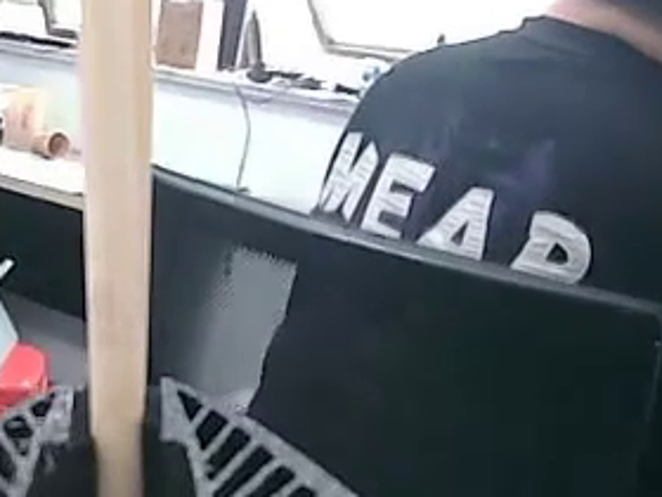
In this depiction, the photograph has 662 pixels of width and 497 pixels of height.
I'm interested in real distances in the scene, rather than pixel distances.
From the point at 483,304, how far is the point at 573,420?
7.6cm

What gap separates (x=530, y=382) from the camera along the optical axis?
0.601 m

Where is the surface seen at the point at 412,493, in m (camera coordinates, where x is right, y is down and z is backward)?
(0.047, 0.146, -0.657)

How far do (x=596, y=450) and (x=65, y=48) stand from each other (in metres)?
1.417

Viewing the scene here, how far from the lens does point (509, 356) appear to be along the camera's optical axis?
60.1cm

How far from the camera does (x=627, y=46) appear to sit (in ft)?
2.355

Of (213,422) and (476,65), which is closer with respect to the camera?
(213,422)

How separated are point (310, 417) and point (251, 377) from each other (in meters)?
0.050

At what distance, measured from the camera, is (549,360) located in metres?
0.591

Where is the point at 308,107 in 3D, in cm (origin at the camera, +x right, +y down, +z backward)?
(-3.6, -22.9, -175.3)

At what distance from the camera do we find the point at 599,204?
2.209ft

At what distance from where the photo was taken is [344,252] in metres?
0.634

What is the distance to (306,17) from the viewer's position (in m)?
1.833

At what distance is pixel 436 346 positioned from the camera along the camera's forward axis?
0.620 m

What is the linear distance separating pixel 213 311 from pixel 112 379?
0.567 meters

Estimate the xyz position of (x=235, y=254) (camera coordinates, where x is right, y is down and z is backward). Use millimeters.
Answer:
(-59, 4, -665)

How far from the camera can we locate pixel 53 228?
5.200 ft

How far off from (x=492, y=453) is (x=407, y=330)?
83mm

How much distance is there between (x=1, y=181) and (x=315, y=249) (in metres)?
1.010
